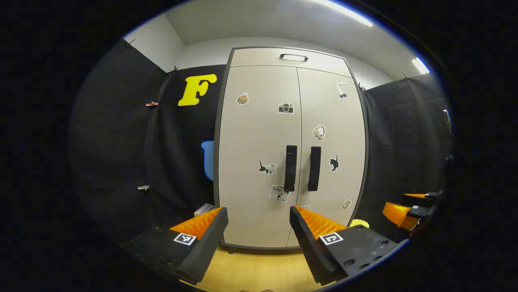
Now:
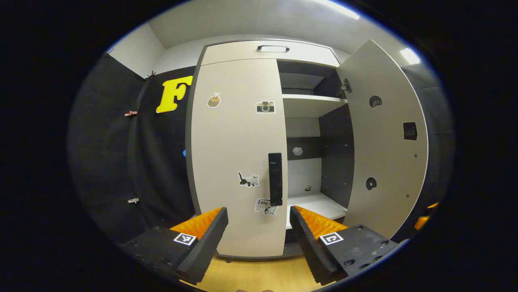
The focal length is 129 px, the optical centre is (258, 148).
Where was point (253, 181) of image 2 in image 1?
[270, 169]
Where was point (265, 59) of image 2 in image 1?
[287, 67]
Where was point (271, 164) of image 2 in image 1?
[288, 154]
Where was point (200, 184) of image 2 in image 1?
[223, 170]
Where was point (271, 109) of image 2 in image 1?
[290, 110]
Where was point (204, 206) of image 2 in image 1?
[223, 190]
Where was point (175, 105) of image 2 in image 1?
[197, 100]
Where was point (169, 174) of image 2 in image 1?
[185, 165]
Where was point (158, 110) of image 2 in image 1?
[179, 103]
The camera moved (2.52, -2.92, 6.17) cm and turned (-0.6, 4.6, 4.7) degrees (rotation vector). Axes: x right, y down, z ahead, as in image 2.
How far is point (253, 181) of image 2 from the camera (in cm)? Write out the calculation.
Same point in image 1: (270, 169)
Lens distortion: too large to triangulate
Depth ≈ 31.9 cm
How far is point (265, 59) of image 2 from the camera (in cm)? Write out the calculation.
Same point in image 1: (287, 67)
Lens distortion: too large to triangulate
Depth ≈ 32.5 cm
